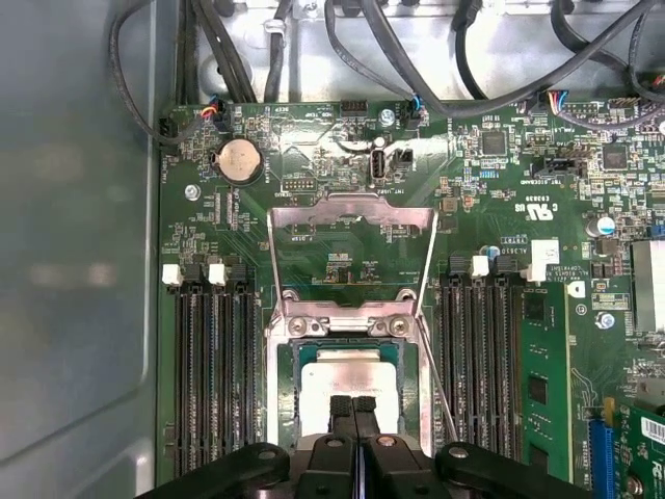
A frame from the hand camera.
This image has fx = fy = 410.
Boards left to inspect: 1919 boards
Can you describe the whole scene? A green motherboard sits in a grey metal case, with black cables running along the top. A processor socket with a metal frame is in the middle, with dark memory slots on both sides. A black gripper reaches in from the bottom edge.
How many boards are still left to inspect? There are 1919 boards left to inspect.
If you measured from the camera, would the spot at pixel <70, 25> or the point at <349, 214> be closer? The spot at pixel <70, 25>
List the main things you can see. Green circuit boards, memory slots, cpu socket, coin battery, black cables, black gripper
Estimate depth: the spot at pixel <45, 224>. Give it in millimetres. Approximately 124 millimetres
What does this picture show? A black gripper is over the processor socket of a green computer motherboard inside a metal case.
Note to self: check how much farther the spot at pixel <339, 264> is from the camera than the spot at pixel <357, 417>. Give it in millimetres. Approximately 54 millimetres
